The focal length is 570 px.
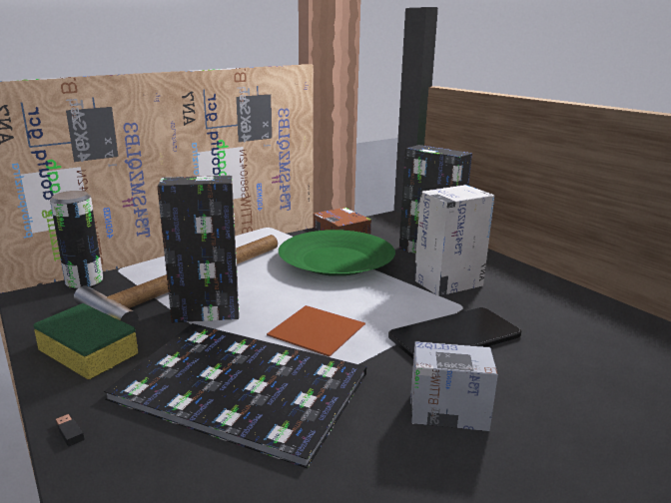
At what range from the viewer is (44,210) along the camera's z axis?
1065 millimetres

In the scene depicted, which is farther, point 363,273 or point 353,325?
point 363,273

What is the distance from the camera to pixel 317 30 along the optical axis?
2236mm

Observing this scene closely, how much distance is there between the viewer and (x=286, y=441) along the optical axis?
0.493 meters

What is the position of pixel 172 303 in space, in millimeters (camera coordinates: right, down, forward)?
(-203, 65, 690)

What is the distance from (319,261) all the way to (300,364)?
0.295m

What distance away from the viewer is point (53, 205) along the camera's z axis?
73.6 cm

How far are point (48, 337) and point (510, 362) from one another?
1.683 ft

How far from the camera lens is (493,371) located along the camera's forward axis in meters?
0.511

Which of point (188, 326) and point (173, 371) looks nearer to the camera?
point (173, 371)

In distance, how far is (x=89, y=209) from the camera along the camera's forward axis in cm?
75.7

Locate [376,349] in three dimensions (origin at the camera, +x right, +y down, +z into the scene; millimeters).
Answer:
(47, 113, 655)

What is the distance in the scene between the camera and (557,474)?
485 millimetres

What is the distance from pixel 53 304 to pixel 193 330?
0.225 metres

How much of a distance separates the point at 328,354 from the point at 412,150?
384 mm

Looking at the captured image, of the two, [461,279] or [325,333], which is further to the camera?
[461,279]

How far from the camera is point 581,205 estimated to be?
893mm
